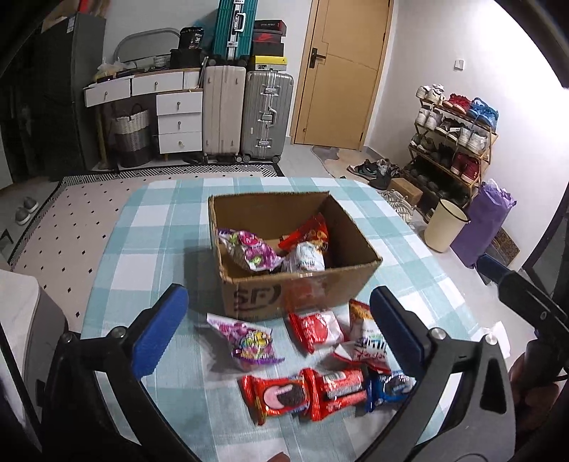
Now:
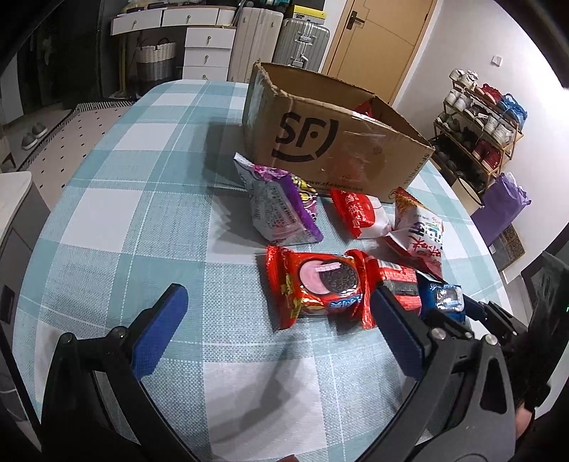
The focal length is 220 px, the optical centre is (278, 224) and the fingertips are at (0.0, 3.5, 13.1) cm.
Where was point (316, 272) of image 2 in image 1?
[275, 395]
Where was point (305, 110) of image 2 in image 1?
[249, 286]
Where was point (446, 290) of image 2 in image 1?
[392, 379]
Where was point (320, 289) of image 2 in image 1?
[278, 405]
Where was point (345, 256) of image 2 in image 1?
[297, 378]
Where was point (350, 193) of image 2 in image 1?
[305, 318]
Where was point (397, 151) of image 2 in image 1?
[341, 277]
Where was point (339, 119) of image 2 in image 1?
[280, 283]
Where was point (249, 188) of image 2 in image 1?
[223, 337]
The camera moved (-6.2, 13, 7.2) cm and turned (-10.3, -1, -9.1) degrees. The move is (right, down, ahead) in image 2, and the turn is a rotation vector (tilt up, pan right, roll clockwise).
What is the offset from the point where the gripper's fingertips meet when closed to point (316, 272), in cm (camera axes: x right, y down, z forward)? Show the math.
Match in image 1: (275, 395)
Lens distortion: too large to triangulate
Depth by eye: about 17.5 cm
Right of the camera: about 3.1 cm
Down from the camera: about 4.0 cm
From the fingertips = (right, down, depth) - fingertips = (3.1, 4.0, 17.5) - (0.0, 3.5, 13.1) = (3.1, 0.5, 4.4) cm
If I closed now, would that point be between the fingertips? no
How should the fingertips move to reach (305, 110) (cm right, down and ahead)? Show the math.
Match in image 1: (249, 286)
Lens distortion: too large to triangulate
Depth by eye: about 18.9 cm
Right of the camera: about 2.6 cm
Down from the camera: about -10.9 cm
From the fingertips = (right, down, depth) - fingertips = (2.6, -10.9, 18.9) - (0.0, 3.5, 13.1) = (2.6, -14.4, 5.8) cm
If I closed now, would that point be between the fingertips? no
